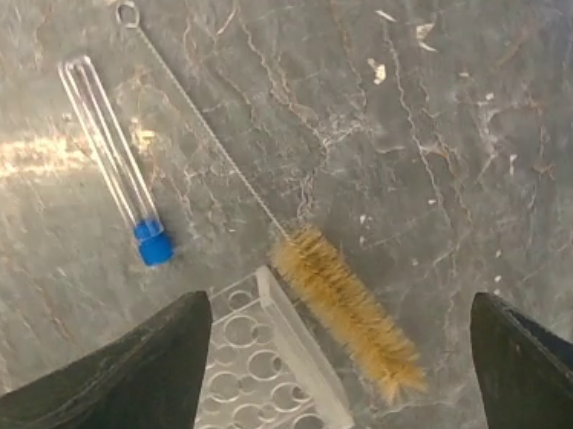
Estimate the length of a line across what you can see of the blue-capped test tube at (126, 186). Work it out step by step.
True span ≈ 8.6 cm
Edges: (71, 59), (160, 262)
Apparent span = √((160 − 71)² + (262 − 59)²) = 222 px
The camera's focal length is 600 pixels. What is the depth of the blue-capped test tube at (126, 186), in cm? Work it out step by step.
Depth = focal length × true span ÷ apparent span = 600 × 8.6 ÷ 222 = 23.2 cm
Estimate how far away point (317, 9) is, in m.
0.239
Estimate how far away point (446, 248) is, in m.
0.286
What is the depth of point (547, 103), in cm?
27.2
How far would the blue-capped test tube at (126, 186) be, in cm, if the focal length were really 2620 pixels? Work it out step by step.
Depth = focal length × true span ÷ apparent span = 2620 × 8.6 ÷ 222 = 101.5 cm
